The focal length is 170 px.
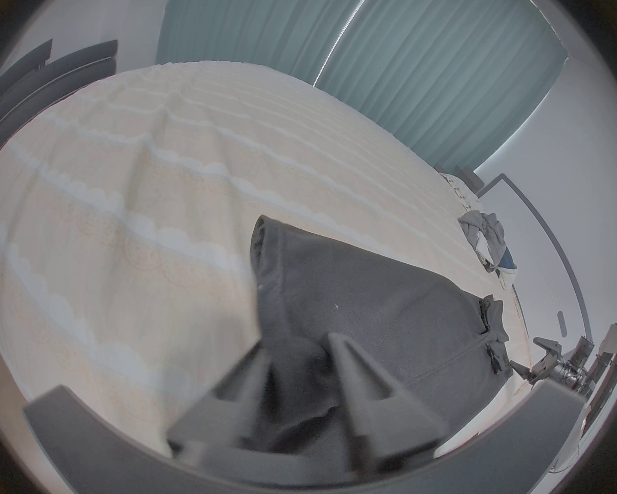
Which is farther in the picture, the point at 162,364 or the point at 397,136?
the point at 397,136

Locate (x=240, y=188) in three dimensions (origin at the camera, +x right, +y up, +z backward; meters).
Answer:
(-0.060, 0.051, -0.143)

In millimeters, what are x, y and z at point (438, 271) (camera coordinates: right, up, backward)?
(206, -39, -237)

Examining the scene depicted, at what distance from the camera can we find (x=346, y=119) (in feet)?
1.78

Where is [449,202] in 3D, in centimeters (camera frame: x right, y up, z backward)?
(61.9, 19.4, -63.2)

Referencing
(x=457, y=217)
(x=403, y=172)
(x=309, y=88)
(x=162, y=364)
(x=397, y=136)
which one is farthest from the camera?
(x=397, y=136)

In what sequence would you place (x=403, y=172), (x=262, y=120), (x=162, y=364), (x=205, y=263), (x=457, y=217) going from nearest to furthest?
1. (x=162, y=364)
2. (x=205, y=263)
3. (x=262, y=120)
4. (x=403, y=172)
5. (x=457, y=217)

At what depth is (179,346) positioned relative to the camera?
70mm

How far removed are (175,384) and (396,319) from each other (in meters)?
0.18

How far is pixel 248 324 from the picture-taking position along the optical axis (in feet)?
0.31

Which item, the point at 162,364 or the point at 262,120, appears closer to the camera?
the point at 162,364

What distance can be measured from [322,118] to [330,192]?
32.4 centimetres

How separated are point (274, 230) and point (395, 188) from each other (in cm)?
29.8

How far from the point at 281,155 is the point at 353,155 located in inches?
6.89

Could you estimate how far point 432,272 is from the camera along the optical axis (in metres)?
0.22

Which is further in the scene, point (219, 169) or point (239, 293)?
point (219, 169)

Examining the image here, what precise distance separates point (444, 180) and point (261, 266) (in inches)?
59.97

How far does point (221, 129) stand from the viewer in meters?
0.17

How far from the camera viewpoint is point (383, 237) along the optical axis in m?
0.21

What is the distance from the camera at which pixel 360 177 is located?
0.873 ft

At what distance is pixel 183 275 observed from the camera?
0.09 m

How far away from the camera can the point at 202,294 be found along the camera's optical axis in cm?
8.9

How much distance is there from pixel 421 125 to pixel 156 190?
179.5 centimetres
